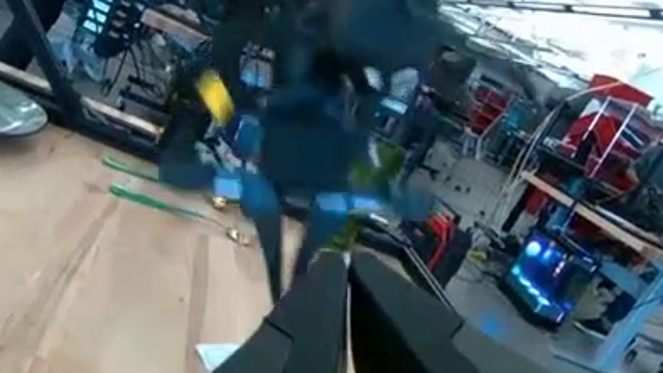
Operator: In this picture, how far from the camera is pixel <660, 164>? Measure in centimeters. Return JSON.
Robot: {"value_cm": 370.9}
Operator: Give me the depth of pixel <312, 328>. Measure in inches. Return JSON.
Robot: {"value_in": 2.8}
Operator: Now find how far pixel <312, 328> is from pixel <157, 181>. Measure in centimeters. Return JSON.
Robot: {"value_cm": 59.8}
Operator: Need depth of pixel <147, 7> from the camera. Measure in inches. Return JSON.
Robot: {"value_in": 108.8}
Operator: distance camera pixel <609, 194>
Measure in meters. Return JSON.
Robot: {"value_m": 3.795}
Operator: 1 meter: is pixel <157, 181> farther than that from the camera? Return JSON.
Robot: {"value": false}
